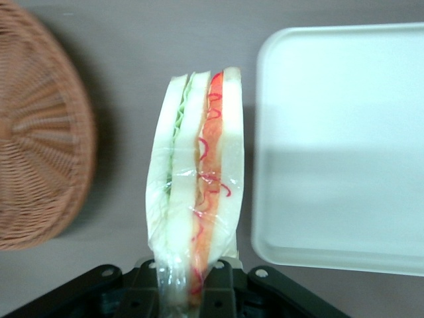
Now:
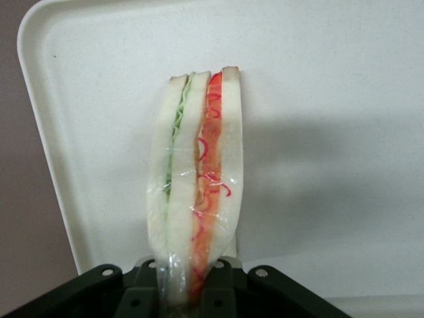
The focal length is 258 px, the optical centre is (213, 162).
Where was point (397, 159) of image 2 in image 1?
out of view
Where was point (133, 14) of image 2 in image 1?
[342, 41]
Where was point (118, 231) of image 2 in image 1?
[288, 188]
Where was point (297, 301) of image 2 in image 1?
on the gripper
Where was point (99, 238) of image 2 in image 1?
[272, 192]
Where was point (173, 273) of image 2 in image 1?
moved
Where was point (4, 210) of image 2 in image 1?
hidden
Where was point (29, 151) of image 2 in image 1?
hidden
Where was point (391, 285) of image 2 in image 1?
out of view
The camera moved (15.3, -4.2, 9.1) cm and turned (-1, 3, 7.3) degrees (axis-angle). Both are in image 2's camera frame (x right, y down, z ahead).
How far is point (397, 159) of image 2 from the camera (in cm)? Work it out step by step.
Same point in image 1: out of view, so can't triangulate
Estimated depth: about 18.4 cm
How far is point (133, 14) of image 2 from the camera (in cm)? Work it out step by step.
Same point in image 1: (342, 41)
Lens distortion: small
Corrected for the turn = (342, 41) rotated by (1, -3, -7.3) degrees = (310, 24)
Shift in x = 310 - 133 = 177 px
Pixels from centre = 310 - 213 = 97 px
Depth = (focal length * move right - pixels from centre * move ahead) / shift = (258 * 15.3 - 97 * 9.1) / 177 = (3947.4 - 882.7) / 177 = 3064.7 / 177 = 17.3 cm
